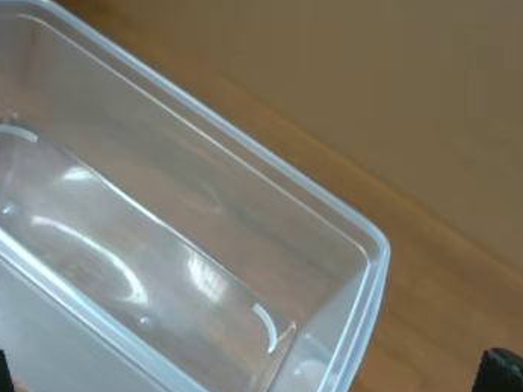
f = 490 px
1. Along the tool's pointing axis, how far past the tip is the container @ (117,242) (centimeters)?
22.8
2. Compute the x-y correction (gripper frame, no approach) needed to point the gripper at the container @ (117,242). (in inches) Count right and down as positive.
(-3.6, 4.3)
